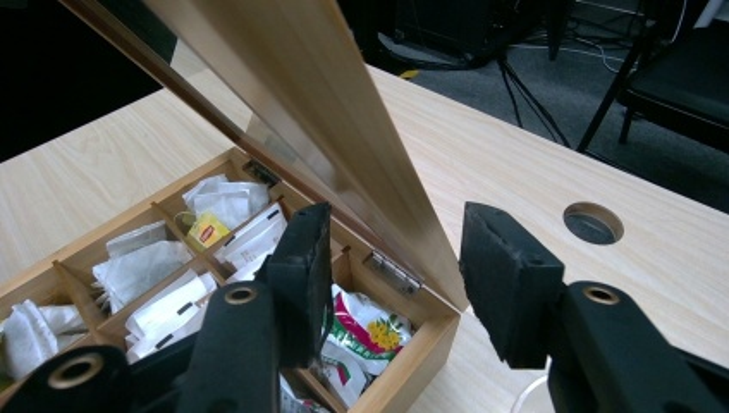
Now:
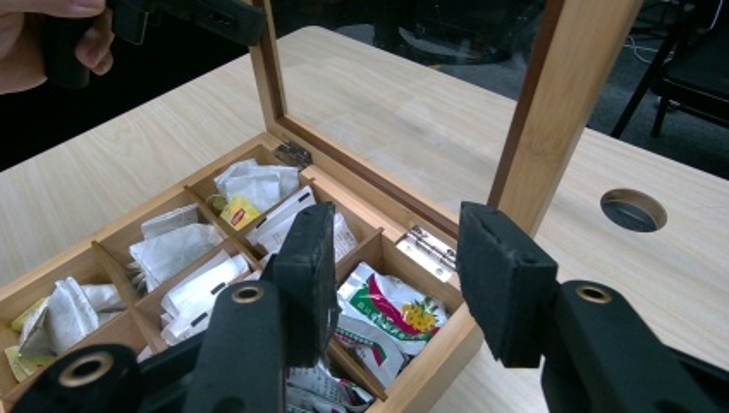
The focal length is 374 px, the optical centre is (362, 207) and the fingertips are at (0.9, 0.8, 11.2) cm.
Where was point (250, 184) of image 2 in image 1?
[219, 201]
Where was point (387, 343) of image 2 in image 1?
[351, 362]
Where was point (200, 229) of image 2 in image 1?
[167, 247]
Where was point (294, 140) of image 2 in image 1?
[265, 155]
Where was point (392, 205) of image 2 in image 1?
[359, 223]
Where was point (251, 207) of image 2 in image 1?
[221, 224]
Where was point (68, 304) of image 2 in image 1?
[26, 329]
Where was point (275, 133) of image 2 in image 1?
[247, 147]
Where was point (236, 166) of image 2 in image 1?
[206, 181]
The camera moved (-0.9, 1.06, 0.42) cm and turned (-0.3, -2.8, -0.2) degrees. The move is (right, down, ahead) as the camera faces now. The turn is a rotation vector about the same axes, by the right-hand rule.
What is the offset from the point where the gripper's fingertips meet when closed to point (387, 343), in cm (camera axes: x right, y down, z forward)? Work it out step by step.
Same point in image 1: (351, 362)
Lens distortion: small
With the camera's turn undone = (351, 362) rotated by (0.3, 2.8, 0.2) degrees = (369, 360)
Shift in x = 369 - 387 = -18 px
Pixels from centre = 369 - 362 = 7 px
Depth = (focal length * move right - pixels from centre * move ahead) / shift = (374 * (-0.9) - 7 * 0.42) / (-18) = (-336.6 - 2.94) / (-18) = -339.54 / (-18) = 18.9 cm
Right of the camera = (x - centre x) * depth / focal length = (387 - 362) * 18.9 / 374 = 1.3 cm
Down from the camera = (y - centre y) * depth / focal length = (343 - 207) * 18.9 / 374 = 6.9 cm
From the fingertips = (right, down, depth) - fingertips = (1.3, 6.9, 18.9) - (0.9, 0.8, 11.2) = (0.4, 6.1, 7.7) cm
If I closed now, would that point be between the fingertips? no
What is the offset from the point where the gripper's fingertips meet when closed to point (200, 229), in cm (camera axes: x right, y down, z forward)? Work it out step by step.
Same point in image 1: (167, 247)
Lens distortion: small
With the camera's turn undone = (167, 247) rotated by (0.3, 2.8, 0.2) degrees = (190, 243)
Shift in y = 243 - 229 = 14 px
Pixels from centre = 243 - 207 = 36 px
Depth = (focal length * move down - pixels from centre * move ahead) / shift = (374 * 1.06 - 36 * 0.42) / 14 = (396.44 - 15.12) / 14 = 381.32 / 14 = 27.2 cm
Right of the camera = (x - centre x) * depth / focal length = (200 - 362) * 27.2 / 374 = -11.8 cm
Down from the camera = (y - centre y) * depth / focal length = (229 - 207) * 27.2 / 374 = 1.6 cm
From the fingertips = (right, down, depth) - fingertips = (-11.8, 1.6, 27.2) - (0.9, 0.8, 11.2) = (-12.7, 0.8, 16.0) cm
If I closed now, would that point be between the fingertips? no
